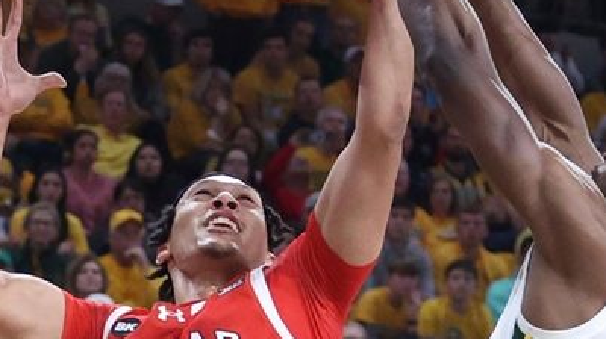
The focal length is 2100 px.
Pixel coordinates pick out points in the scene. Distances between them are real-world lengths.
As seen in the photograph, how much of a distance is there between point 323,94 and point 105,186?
2.07 m

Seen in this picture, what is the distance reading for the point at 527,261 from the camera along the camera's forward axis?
145 inches

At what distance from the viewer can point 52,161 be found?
36.5 feet

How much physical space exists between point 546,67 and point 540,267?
89cm

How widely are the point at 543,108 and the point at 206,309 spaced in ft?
2.70

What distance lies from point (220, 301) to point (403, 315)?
6.15m

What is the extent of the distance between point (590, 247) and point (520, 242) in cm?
798

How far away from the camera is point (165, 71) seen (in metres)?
12.5

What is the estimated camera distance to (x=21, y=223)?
9965 millimetres

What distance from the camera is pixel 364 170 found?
426 centimetres

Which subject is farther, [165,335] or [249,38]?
[249,38]

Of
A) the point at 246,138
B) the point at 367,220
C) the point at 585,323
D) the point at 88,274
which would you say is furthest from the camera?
the point at 246,138

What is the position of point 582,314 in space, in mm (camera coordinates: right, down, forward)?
(477, 247, 3571)

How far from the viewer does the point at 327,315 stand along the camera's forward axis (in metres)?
4.42

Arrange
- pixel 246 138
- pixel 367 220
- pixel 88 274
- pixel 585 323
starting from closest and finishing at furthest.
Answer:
1. pixel 585 323
2. pixel 367 220
3. pixel 88 274
4. pixel 246 138

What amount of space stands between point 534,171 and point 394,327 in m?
6.96

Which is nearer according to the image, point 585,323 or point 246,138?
point 585,323

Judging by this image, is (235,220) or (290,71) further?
(290,71)

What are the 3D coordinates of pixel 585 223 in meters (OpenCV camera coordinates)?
(0.47, 0.09, 3.51)

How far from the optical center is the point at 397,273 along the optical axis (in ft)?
34.7

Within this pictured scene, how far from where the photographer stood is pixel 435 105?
515 inches

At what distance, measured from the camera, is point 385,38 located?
4.34 meters

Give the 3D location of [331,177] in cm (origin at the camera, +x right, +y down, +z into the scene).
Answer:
(6, 2, 432)
